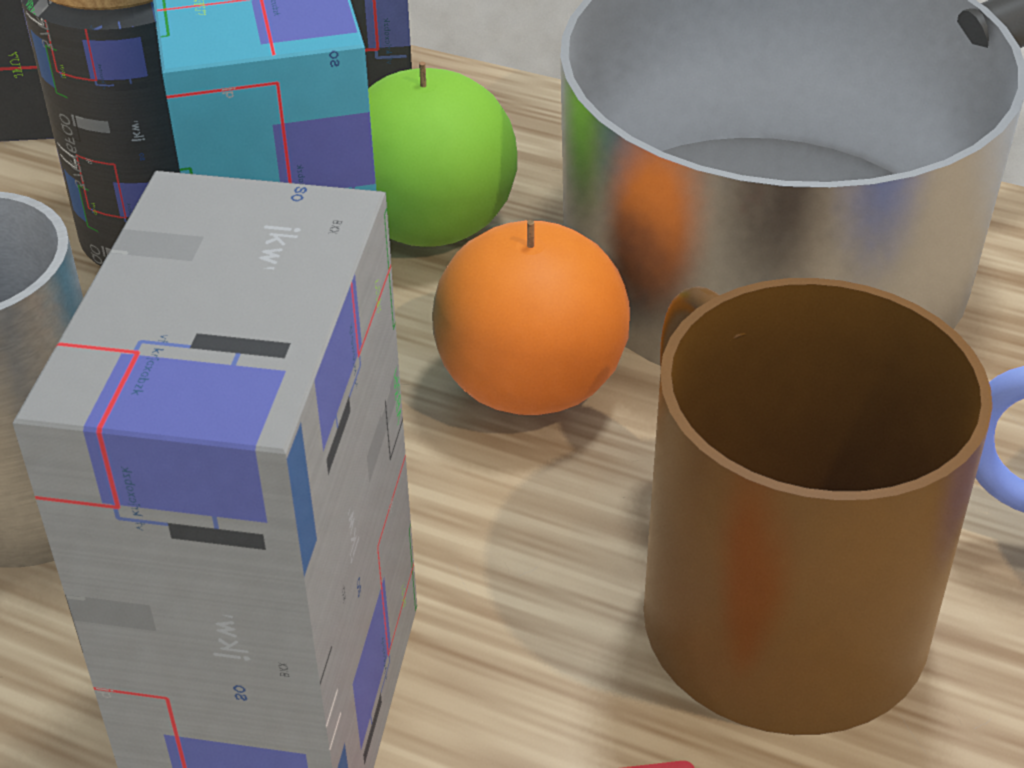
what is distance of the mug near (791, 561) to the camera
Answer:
17.1 in
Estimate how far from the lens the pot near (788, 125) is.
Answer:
27.9 in
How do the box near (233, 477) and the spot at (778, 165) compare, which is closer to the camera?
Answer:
the box near (233, 477)
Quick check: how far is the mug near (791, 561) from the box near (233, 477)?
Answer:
6.4 in
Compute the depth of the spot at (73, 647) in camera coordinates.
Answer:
20.2 in
